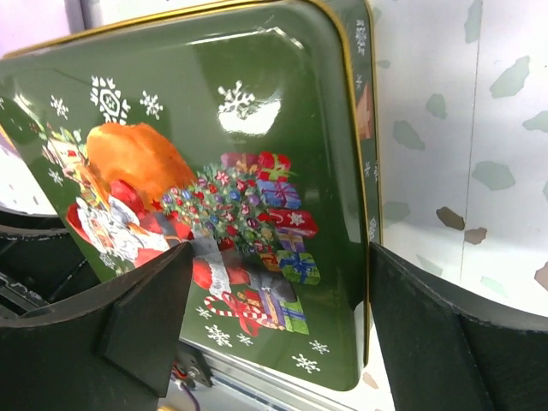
**Question:** Guess how far pixel x=431, y=359 is from the lens. Answer in centimetres. Number only.
**Answer:** 8

**Question:** Estimate the real-world distance between pixel x=431, y=359 and pixel x=325, y=140. Answer in centimetres. Number only.
**Answer:** 6

**Question:** Who's closer to the camera, pixel x=211, y=255 or pixel x=121, y=71?
**Answer:** pixel x=121, y=71

**Question:** Which has the lower depth value, pixel x=509, y=110 or pixel x=325, y=140?
**Answer:** pixel x=325, y=140

**Question:** Need depth of pixel x=391, y=32 from the camera. Answer in centimetres. Number only.
**Answer:** 12

